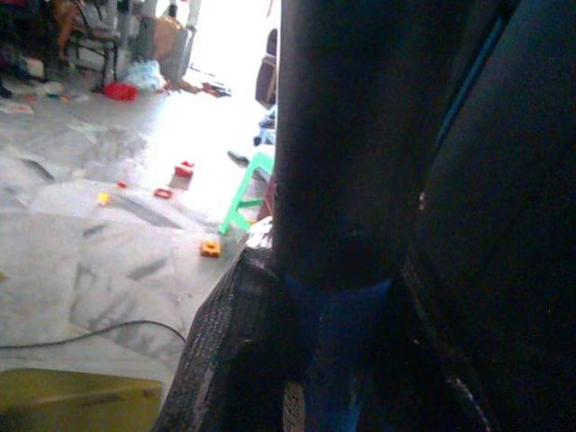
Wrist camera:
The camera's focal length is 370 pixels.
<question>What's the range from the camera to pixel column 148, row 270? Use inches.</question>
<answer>48.5 inches</answer>
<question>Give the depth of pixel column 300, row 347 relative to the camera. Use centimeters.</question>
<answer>6.8 centimeters</answer>
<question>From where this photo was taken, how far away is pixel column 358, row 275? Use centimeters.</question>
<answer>6.2 centimeters</answer>
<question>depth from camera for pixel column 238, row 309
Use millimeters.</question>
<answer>62 millimeters</answer>
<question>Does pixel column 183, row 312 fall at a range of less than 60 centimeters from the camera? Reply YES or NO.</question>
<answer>NO</answer>
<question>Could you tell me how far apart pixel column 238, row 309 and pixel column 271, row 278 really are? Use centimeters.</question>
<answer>0.8 centimeters</answer>
